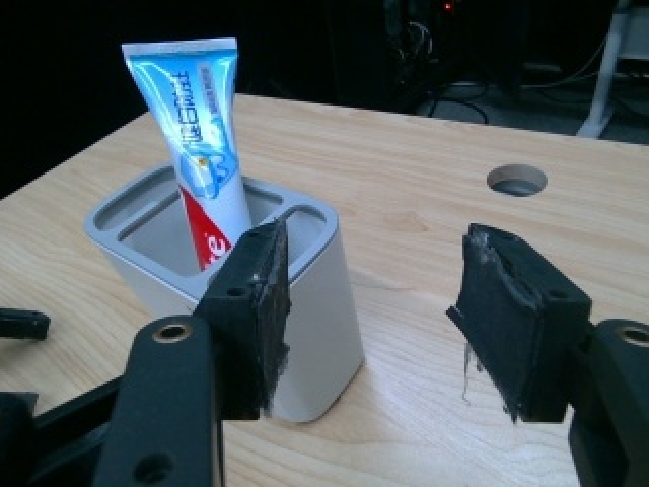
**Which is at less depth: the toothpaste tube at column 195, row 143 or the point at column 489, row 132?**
The toothpaste tube at column 195, row 143.

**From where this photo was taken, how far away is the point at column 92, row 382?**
31.4 centimeters.

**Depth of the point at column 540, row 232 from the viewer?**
33.0 centimeters.

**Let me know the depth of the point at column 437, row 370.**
26.4 centimeters.

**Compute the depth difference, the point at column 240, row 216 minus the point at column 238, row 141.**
-30.5 centimeters.

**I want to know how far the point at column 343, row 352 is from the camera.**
24.9 centimeters.

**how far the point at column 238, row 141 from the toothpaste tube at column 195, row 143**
32.1 centimeters.

